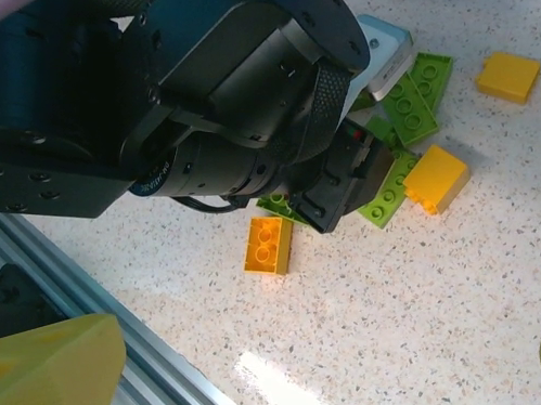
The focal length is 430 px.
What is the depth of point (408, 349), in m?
0.31
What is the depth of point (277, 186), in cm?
23.9
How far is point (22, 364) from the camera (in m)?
0.07
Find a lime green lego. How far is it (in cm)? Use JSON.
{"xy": [413, 119], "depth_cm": 34.6}
